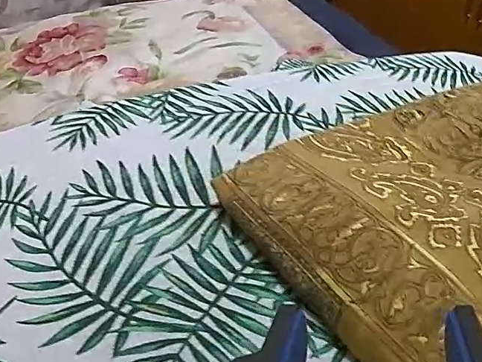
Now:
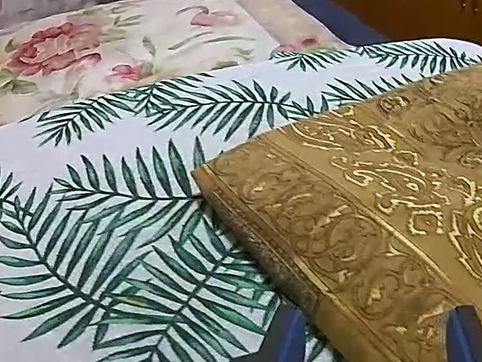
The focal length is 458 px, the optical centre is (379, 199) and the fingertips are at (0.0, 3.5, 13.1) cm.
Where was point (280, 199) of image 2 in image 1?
[302, 210]
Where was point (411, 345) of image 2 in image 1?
[433, 355]
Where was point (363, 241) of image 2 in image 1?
[385, 253]
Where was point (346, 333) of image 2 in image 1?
[369, 343]
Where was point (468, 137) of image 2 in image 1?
out of view
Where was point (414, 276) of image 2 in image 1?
[435, 288]
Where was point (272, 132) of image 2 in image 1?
[290, 144]
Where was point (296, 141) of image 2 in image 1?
[315, 152]
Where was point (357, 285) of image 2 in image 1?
[379, 296]
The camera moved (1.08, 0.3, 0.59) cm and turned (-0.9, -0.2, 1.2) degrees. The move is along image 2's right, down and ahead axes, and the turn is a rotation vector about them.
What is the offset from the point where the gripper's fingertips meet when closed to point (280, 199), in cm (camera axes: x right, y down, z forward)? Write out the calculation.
Match in image 1: (302, 210)
Lens distortion: small
Corrected for the turn = (302, 210) rotated by (0.9, 0.2, -1.2) degrees = (304, 204)
Shift in x = 304 - 280 = 24 px
Pixels from centre = 304 - 379 = -75 px
Depth = (focal length * move right - pixels from centre * move ahead) / shift = (458 * 1.08 - (-75) * 0.59) / 24 = (494.64 - (-44.25)) / 24 = 538.89 / 24 = 22.5 cm
Right of the camera = (x - centre x) * depth / focal length = (280 - 379) * 22.5 / 458 = -4.9 cm
Down from the camera = (y - centre y) * depth / focal length = (199 - 199) * 22.5 / 458 = 0.0 cm
From the fingertips = (right, down, depth) - fingertips = (-4.9, 0.0, 22.5) - (0.0, 3.5, 13.1) = (-4.9, -3.5, 9.4) cm
Between the fingers? no
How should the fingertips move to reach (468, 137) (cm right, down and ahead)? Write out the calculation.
Match in image 1: out of view, so can't triangulate
Depth: about 29.5 cm
Right of the camera = (x - centre x) * depth / focal length = (468 - 379) * 29.5 / 458 = 5.7 cm
Down from the camera = (y - centre y) * depth / focal length = (137 - 199) * 29.5 / 458 = -4.0 cm
From the fingertips = (right, down, depth) - fingertips = (5.7, -4.0, 29.5) - (0.0, 3.5, 13.1) = (5.7, -7.5, 16.4) cm
Between the fingers? no
